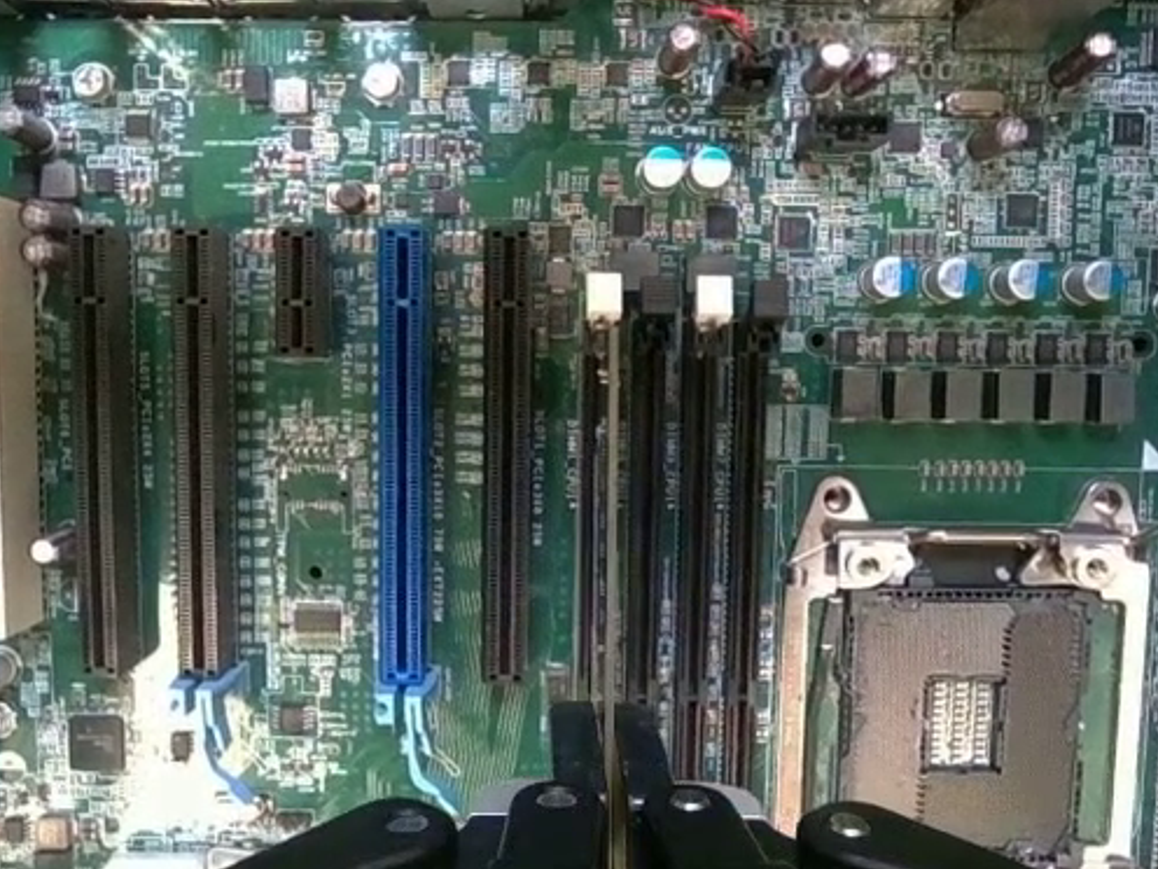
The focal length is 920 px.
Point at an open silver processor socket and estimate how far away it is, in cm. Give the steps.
Pixel: (970, 697)
Endpoints: (781, 683), (1147, 690)
Apparent size = √((1147 - 781)² + (690 - 683)²) = 366 px
Actual size ≈ 7.7 cm
Distance = focal length × actual size / apparent size = 920 × 7.7 / 366 = 19.4 cm
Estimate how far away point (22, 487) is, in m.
0.182
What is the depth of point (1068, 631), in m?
0.189
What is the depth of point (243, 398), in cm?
19.0
